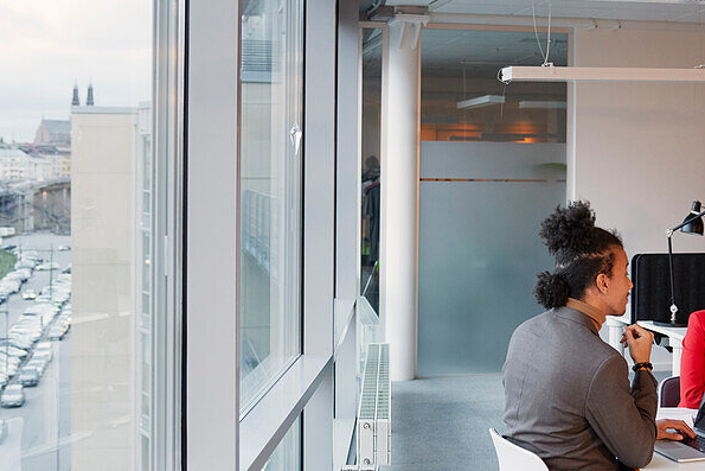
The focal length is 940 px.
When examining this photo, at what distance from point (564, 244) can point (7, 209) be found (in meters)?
1.85

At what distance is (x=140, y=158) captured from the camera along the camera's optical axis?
2129 mm

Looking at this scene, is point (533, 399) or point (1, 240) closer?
point (1, 240)

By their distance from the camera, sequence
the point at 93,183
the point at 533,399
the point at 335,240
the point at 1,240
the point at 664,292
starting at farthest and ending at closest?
1. the point at 664,292
2. the point at 335,240
3. the point at 533,399
4. the point at 93,183
5. the point at 1,240

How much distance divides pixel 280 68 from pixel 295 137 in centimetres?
30

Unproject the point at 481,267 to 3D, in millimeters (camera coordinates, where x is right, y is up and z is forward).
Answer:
(1149, -285, 8240)

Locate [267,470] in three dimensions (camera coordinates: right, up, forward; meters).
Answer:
(-0.32, -0.89, 3.55)

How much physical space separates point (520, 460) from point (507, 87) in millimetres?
5940

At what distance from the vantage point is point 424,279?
8.18 m

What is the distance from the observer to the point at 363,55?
8209 mm

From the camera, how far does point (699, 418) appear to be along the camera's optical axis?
2.92 metres

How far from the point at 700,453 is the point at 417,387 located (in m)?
5.03

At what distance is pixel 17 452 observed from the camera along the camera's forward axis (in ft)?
4.89

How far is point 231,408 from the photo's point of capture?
7.52 feet

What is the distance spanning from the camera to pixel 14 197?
1.50 metres

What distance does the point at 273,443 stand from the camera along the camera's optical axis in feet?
8.95

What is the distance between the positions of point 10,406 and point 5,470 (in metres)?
0.10

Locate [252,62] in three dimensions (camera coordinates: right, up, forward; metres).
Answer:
(-0.36, 0.64, 3.51)

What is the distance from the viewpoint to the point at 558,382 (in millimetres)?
2628

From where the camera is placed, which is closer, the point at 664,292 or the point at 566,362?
the point at 566,362

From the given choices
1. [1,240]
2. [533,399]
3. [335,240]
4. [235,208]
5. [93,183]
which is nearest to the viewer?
[1,240]

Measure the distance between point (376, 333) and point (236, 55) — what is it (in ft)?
17.6

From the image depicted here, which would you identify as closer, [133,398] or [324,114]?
[133,398]
